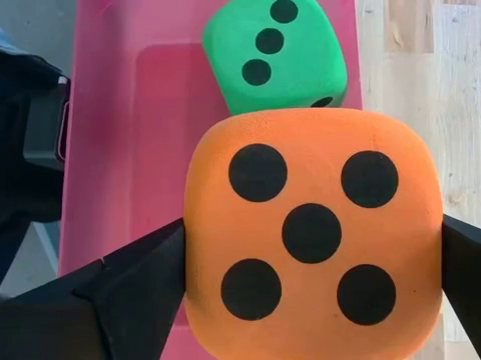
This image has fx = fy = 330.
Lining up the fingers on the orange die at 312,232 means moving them 0.1 inches left and 0.3 inches up.
